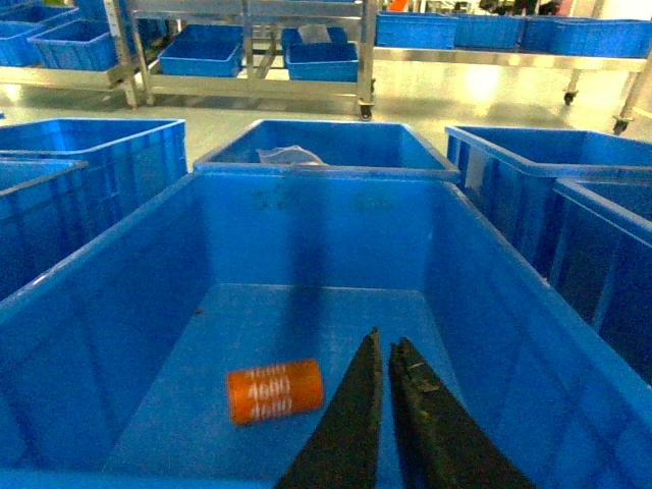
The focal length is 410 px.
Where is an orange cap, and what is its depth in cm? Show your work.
Location: (274, 391)
Edges: (228, 400), (321, 383)
Apparent span = sqrt((321 - 228)^2 + (400 - 383)^2) = 95 px
True span ≈ 7.9 cm
Distance from the camera = focal length * true span / apparent span = 410 * 7.9 / 95 = 34.1 cm
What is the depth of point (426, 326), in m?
0.483
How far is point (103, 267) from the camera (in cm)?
29.7
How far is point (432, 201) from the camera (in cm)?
50.3
